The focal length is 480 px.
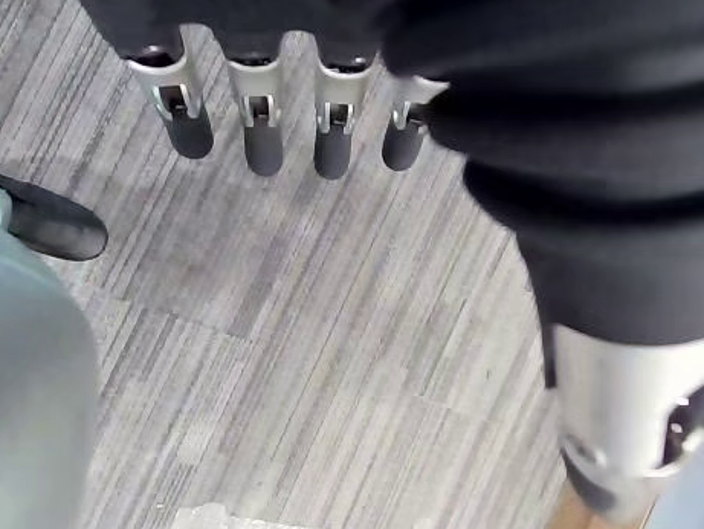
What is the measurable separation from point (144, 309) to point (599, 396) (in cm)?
61.5

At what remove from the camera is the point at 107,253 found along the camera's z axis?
1.886 ft

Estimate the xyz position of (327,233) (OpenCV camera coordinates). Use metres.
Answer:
(-0.037, -0.047, 0.711)

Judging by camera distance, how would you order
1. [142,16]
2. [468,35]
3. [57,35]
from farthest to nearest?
[57,35]
[142,16]
[468,35]

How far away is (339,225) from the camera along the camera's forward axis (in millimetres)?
717

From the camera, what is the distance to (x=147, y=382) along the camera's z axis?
0.63m

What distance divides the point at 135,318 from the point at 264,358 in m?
0.19

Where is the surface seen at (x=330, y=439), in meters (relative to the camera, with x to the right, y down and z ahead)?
(-0.037, 0.292, 0.799)

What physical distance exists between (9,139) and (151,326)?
27.0 cm

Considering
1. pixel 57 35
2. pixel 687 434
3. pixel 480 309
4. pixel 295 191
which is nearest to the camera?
pixel 687 434

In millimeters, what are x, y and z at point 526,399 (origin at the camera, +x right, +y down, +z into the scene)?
(368, 288, 1046)

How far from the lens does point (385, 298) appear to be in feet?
2.59

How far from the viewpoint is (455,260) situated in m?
0.84

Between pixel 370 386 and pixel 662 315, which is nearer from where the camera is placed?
pixel 662 315

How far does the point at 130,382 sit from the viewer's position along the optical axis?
61.8 cm

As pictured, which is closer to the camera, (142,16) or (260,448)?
(142,16)

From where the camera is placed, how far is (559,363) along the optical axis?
8.0cm

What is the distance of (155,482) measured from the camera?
66.2 centimetres

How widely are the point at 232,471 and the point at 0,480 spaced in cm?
63.2

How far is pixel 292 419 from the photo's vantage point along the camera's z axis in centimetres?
75.2

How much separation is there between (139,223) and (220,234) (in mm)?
102

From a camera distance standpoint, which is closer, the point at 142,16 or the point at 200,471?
the point at 142,16

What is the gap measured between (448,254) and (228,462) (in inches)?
19.14
